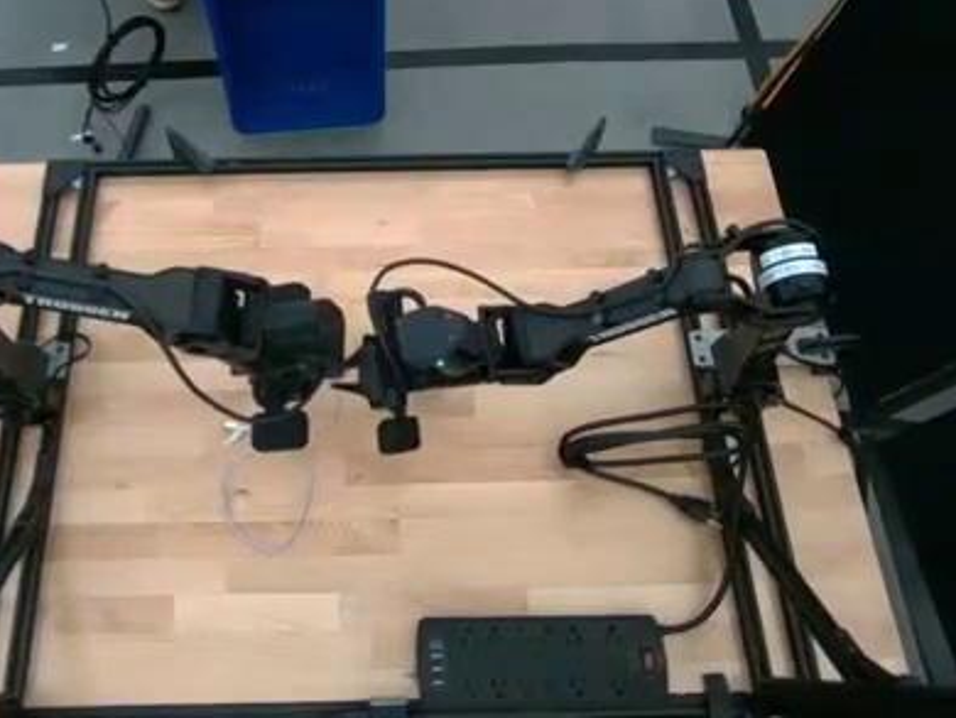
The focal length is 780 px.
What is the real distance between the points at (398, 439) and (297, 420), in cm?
11.6
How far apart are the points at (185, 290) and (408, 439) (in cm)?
31.7
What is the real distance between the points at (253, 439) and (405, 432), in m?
0.168
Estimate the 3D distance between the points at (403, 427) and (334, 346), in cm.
16.4
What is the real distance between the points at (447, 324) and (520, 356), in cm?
8.8
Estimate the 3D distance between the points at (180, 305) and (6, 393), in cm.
33.1
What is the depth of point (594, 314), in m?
0.757
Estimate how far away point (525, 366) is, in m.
0.794
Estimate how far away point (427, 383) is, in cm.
84.5
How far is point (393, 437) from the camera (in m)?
0.859
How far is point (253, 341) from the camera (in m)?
0.729
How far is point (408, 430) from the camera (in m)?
0.875
